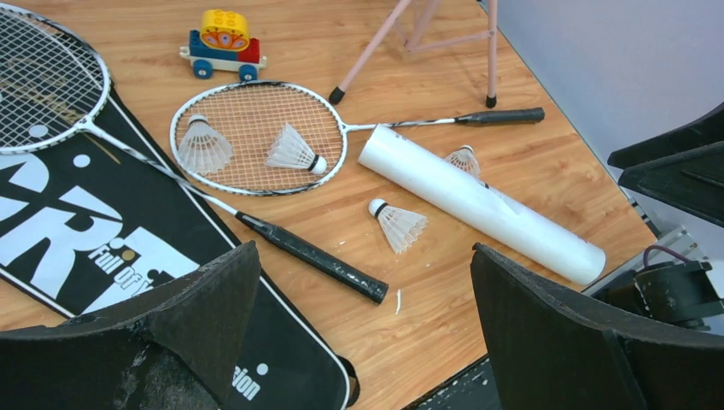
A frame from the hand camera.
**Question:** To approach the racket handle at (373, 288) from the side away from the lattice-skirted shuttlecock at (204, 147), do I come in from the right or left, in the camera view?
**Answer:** Right.

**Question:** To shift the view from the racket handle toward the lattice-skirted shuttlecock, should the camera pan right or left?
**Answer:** Left.

